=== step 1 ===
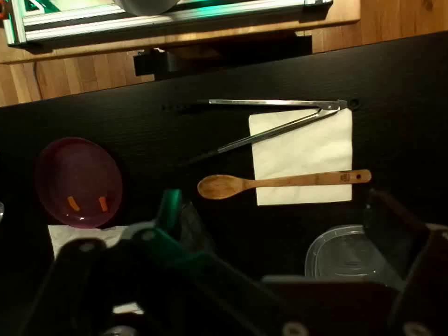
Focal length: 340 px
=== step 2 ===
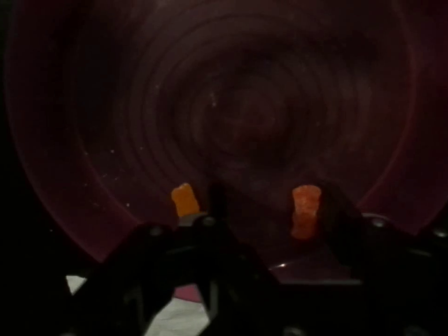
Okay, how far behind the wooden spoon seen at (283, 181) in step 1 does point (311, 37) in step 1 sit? Depth difference is 52.1 cm.
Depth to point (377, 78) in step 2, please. 14.8 cm or so.
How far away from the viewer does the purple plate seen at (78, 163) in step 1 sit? 66.6 cm from the camera.
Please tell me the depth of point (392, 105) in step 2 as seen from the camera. That's 15.3 cm.
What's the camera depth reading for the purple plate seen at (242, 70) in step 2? Maybe 14.8 cm.
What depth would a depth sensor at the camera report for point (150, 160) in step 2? The camera is 16.1 cm from point (150, 160) in step 2.
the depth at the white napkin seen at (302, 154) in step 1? 60.2 cm, roughly.
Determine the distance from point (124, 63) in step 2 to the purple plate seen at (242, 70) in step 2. Best guess: 5.0 cm.
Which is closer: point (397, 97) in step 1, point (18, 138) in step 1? Point (397, 97) in step 1 is in front.
